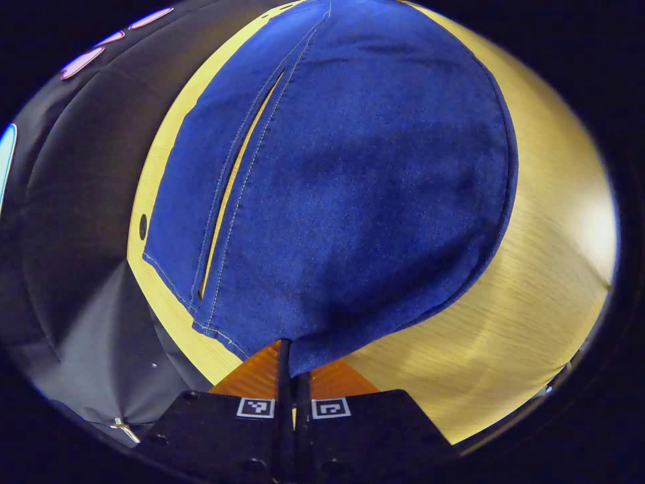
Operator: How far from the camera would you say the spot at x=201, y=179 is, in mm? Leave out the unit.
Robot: 215
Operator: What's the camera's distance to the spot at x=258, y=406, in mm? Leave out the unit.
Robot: 57
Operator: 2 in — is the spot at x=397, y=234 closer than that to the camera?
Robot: No
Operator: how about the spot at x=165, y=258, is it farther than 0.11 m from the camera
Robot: Yes
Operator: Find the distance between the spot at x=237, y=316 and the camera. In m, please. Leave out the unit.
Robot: 0.180
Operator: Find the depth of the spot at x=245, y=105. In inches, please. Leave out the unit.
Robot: 7.4
